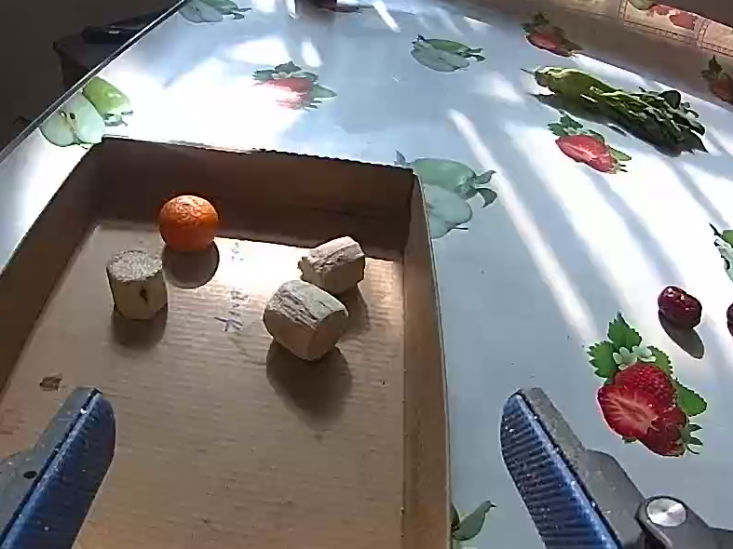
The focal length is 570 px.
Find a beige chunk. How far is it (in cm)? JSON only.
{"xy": [137, 281], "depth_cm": 27.2}
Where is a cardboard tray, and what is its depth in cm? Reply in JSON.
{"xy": [427, 354], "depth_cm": 25.4}
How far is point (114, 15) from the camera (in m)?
1.459
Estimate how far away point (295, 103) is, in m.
0.466
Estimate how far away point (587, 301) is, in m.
0.317
